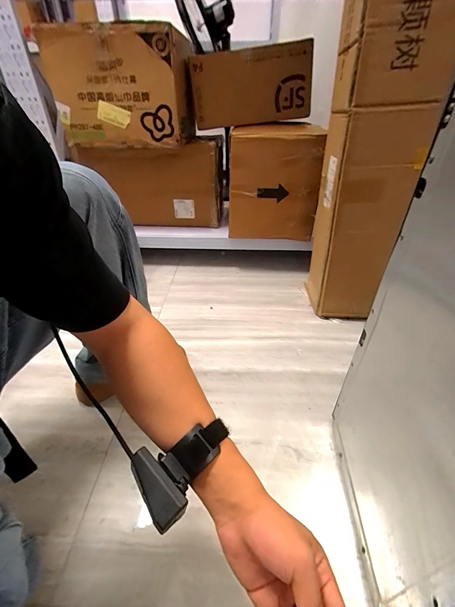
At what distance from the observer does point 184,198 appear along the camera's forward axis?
1.10 meters

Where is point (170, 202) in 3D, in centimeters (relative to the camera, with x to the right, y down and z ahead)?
(-22.8, -40.1, 111.6)

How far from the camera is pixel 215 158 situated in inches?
40.12

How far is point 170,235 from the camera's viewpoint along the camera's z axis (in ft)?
3.78

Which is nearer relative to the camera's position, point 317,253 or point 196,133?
point 317,253

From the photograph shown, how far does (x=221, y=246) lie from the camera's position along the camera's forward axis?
1.10 meters

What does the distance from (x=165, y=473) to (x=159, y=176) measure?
3.452ft

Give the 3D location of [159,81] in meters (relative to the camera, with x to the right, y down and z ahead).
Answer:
(-0.197, -0.643, 0.813)

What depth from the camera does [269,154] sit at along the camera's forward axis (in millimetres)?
883

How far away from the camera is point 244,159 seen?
89.2cm

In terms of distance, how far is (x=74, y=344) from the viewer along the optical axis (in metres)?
0.78

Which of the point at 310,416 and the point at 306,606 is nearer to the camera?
the point at 306,606

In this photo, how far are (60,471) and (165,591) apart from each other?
273 mm

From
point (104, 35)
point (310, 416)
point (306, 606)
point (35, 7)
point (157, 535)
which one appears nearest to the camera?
point (306, 606)

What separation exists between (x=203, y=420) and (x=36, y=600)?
0.39 meters

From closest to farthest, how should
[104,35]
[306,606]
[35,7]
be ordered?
[306,606], [104,35], [35,7]

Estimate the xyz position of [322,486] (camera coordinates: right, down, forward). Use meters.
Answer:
(0.171, 0.328, 0.502)

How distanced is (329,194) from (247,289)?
0.42 metres

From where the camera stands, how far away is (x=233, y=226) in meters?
1.04

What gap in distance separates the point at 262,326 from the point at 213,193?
1.858 ft

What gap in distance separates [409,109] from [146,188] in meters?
0.86

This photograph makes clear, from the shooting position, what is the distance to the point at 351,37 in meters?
0.61

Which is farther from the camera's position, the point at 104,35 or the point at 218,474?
the point at 104,35
